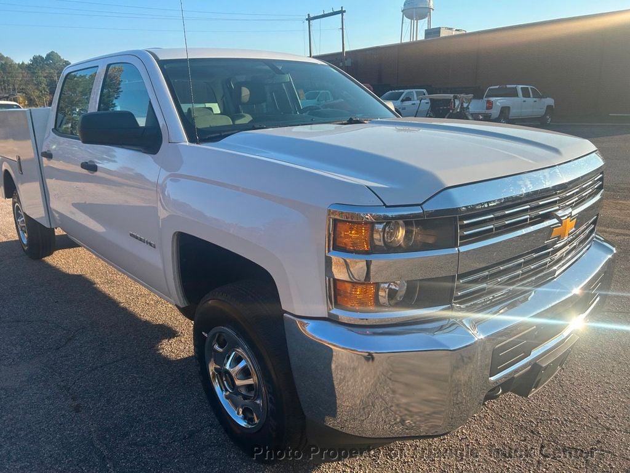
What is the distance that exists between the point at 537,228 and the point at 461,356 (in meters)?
0.72

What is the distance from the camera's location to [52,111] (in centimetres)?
473

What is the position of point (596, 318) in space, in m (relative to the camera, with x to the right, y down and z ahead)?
(1.68, 0.49, 3.09)

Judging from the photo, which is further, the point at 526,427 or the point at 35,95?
the point at 35,95

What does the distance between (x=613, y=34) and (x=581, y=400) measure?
3047cm

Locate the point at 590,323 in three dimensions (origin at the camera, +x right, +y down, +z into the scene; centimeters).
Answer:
(152, 48, 286)

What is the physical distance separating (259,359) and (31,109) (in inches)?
157

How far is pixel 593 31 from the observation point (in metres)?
28.0

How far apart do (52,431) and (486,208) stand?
250cm

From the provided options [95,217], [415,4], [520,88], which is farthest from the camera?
[415,4]

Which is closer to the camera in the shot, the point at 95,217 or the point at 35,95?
the point at 95,217

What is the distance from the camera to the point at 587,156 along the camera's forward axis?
2.66 metres

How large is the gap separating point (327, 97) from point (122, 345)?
2344mm

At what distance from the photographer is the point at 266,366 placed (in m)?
2.19

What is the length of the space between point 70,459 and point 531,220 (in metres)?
2.46

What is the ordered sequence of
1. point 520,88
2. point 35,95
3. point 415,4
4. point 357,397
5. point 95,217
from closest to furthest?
point 357,397
point 95,217
point 520,88
point 35,95
point 415,4

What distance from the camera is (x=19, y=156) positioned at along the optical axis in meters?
5.21

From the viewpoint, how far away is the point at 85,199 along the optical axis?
385 centimetres

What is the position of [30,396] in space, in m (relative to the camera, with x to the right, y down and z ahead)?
(-1.72, 0.96, 3.12)

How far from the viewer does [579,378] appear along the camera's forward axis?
312 centimetres

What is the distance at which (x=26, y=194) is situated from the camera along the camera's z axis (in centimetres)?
524

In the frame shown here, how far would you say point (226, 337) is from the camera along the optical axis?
249cm
